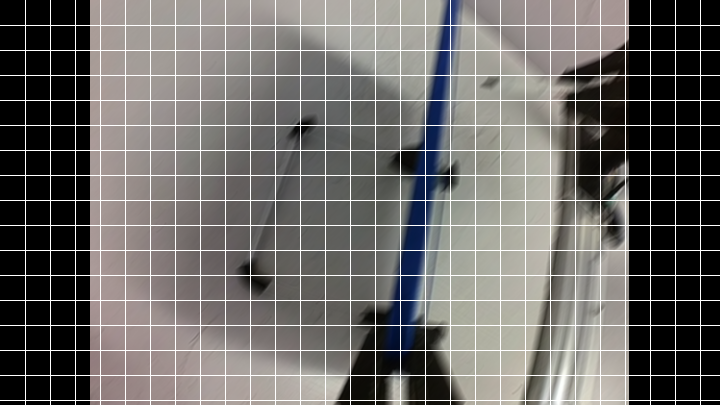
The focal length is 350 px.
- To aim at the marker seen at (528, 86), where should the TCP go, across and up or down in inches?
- Along its own axes, the gripper should go toward the marker seen at (528, 86) by 2.8 inches to the right and 1.8 inches up.
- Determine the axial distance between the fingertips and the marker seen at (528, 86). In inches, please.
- The gripper's remaining advance to be level with the marker seen at (528, 86) is 4.8 inches.
